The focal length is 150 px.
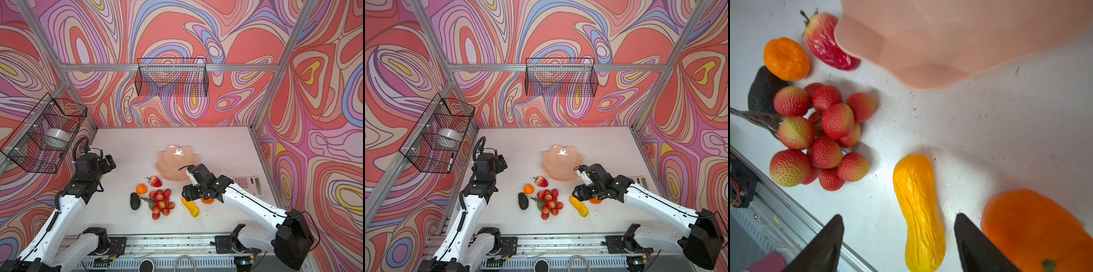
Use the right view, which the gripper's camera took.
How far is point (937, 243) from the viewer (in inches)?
6.43

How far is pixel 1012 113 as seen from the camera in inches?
6.75

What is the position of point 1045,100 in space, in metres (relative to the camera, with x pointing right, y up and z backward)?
(0.131, 0.033, -0.165)

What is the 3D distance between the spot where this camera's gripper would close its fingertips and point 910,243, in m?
0.094

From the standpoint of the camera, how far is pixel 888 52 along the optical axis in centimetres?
16.5

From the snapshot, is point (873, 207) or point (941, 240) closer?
point (941, 240)

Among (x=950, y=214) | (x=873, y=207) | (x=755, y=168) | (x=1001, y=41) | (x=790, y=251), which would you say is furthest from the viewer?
(x=755, y=168)

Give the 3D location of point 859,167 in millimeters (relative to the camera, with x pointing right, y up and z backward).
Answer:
(-67, -38, -188)

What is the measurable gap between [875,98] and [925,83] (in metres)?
0.102

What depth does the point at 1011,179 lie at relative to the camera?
17.4 cm

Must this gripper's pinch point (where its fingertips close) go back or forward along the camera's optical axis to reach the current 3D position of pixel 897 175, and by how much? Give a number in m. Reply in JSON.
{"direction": "forward", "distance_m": 0.073}

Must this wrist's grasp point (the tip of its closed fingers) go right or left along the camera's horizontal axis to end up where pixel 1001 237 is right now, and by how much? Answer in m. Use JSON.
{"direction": "right", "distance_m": 0.080}

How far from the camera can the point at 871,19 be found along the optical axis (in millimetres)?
172

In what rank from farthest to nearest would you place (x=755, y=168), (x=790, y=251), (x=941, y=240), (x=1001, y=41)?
(x=755, y=168) > (x=790, y=251) > (x=941, y=240) > (x=1001, y=41)

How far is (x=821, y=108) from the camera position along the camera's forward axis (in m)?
0.182

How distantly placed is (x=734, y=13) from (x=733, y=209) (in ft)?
1.304

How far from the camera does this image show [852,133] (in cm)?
19.0

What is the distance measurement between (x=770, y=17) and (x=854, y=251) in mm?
415

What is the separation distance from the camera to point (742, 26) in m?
0.279

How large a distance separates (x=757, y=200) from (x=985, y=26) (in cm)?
46.3

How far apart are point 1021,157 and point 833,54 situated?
24.7 cm

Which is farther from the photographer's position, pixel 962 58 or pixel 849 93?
pixel 849 93

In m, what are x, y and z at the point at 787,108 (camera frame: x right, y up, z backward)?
(-0.149, 0.031, -0.168)

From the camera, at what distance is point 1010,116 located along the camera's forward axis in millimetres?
172

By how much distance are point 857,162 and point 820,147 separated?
4.6 cm

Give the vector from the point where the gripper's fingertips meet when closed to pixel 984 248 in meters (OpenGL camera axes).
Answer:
(0.041, 0.005, 0.026)

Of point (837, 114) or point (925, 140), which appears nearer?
point (837, 114)
